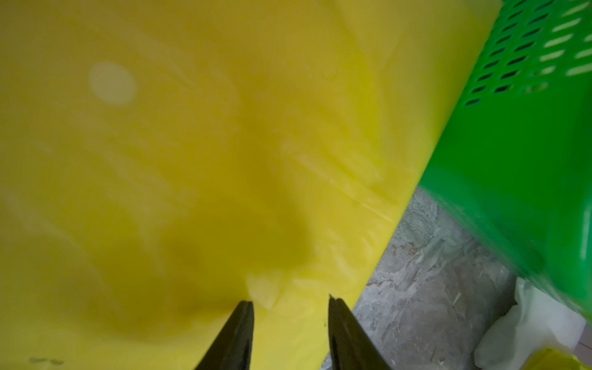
Relative to the gripper's current aim, how far over and up or down is the white folded raincoat at (528, 327)?
A. left 320 millimetres, down 196 millimetres
B. left 320 millimetres, up 196 millimetres
C. right 320 millimetres, up 196 millimetres
D. right 320 millimetres, down 196 millimetres

D

Could you estimate how far the yellow folded raincoat at (192, 128) is from the fingertips of the gripper?
A. 84 millimetres
B. 185 millimetres

A

Is the white folded raincoat at (528, 327) still farther away than 180 millimetres along the line the tool tip is pointing?
A. Yes
B. No

B

